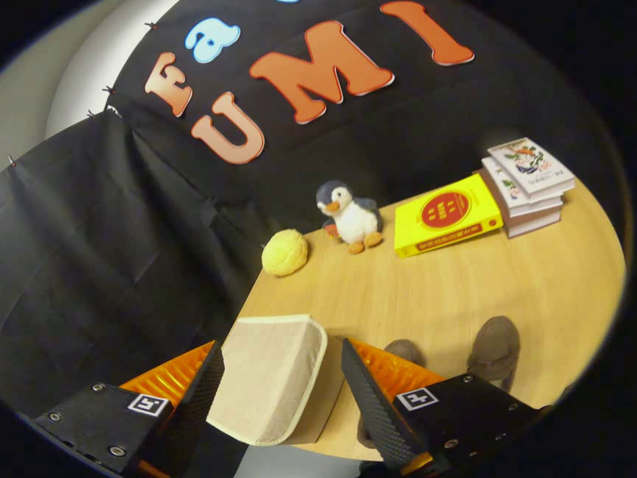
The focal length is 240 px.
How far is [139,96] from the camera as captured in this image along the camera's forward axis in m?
0.739

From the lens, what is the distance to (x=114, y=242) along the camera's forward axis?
756 millimetres

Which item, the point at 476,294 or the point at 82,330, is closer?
the point at 476,294

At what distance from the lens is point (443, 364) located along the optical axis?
0.318 meters

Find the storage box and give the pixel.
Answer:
(271, 376)

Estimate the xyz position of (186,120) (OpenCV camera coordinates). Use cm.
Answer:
(-54.1, -60.6, 81.2)

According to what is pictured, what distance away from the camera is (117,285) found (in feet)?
2.323

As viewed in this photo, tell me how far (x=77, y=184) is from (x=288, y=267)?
42.12 inches

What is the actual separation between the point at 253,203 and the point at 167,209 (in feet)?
1.456

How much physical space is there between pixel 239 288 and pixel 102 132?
4.275ft

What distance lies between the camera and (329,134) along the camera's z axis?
726 millimetres

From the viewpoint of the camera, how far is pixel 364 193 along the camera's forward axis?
0.858 meters

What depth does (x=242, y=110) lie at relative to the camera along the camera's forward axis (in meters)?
0.730

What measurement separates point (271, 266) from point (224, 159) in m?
0.584

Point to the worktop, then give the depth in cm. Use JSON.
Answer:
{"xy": [462, 287], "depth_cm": 41.9}

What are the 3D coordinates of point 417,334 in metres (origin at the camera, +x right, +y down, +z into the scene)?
(0.198, 0.203, 0.401)

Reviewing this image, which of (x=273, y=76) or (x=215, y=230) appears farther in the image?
(x=215, y=230)

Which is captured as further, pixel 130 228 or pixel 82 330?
pixel 130 228

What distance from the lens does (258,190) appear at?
102.3cm
